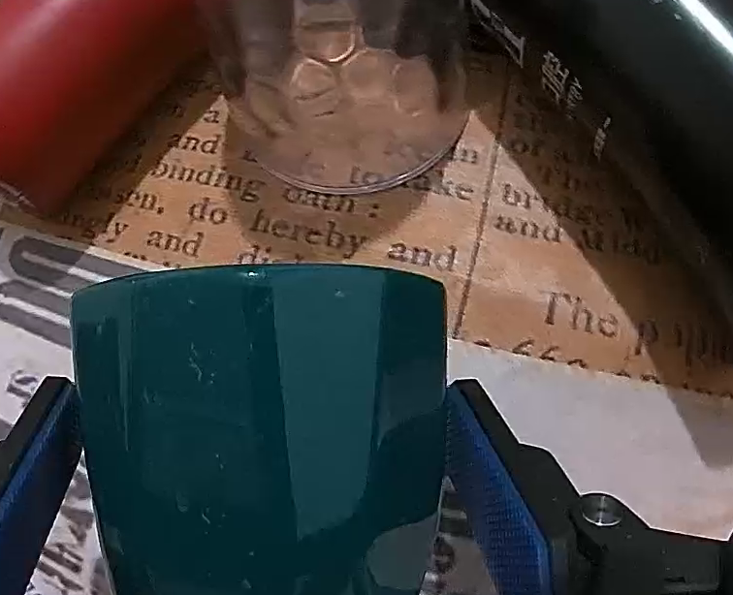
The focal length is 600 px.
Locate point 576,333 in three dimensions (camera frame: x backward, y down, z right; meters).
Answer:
(-0.147, 0.010, 0.054)

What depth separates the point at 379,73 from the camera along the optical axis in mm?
127

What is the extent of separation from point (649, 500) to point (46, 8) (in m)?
0.202

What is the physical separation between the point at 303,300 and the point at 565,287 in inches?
3.51

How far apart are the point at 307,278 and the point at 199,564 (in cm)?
4.7

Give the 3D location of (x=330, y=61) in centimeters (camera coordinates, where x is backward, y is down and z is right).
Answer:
(-12.0, -5.0, -0.7)

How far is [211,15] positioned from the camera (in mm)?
119

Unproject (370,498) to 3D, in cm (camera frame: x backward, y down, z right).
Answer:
(-9.0, 3.1, 0.2)

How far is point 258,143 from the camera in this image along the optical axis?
6.20 inches

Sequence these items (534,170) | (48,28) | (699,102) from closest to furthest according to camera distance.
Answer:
1. (699,102)
2. (48,28)
3. (534,170)

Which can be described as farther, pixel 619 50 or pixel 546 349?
pixel 546 349

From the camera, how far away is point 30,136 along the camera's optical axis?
13.3cm

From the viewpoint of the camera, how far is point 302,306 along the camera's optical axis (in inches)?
3.36

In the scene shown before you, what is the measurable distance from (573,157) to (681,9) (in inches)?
2.42

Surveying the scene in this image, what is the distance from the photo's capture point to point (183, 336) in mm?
84

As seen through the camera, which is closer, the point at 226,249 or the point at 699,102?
the point at 699,102

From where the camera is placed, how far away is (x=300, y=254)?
0.529 feet

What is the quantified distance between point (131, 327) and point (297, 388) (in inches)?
1.06

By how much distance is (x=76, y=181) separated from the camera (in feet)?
0.508

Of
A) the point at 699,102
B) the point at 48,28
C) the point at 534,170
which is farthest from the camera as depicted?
the point at 534,170

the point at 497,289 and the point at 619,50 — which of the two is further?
the point at 497,289

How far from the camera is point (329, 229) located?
163 millimetres
